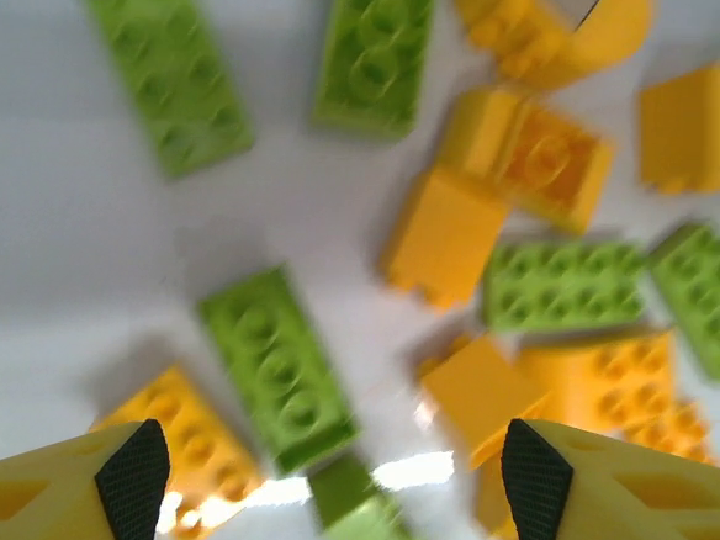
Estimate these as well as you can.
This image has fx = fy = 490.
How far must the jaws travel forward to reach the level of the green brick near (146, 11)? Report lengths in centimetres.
Close to 9.6 cm.
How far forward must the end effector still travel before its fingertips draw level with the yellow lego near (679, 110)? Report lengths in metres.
The yellow lego near (679, 110): 0.114 m.
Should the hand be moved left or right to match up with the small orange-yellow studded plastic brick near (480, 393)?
Right, judging by the image.
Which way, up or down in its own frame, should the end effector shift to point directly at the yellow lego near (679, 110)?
For pointing at the yellow lego near (679, 110), the required vertical shift in the gripper's frame is up.
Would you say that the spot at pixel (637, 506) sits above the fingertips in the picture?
No.
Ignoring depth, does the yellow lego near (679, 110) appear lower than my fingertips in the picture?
No.
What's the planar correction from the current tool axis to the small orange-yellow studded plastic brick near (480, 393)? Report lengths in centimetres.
In the end effector's frame, pointing the fingers straight at the small orange-yellow studded plastic brick near (480, 393) calls for a shift of 4.8 cm to the right and 3.5 cm down.
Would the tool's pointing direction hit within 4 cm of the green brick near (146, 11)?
No
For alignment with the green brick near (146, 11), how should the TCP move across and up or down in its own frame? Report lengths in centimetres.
The sideways and vertical offset from the gripper's axis to the green brick near (146, 11) is 5.7 cm to the left and 7.8 cm up.
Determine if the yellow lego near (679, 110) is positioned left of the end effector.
No
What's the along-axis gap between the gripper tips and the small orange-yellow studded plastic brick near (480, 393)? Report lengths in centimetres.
The small orange-yellow studded plastic brick near (480, 393): 5.5 cm.
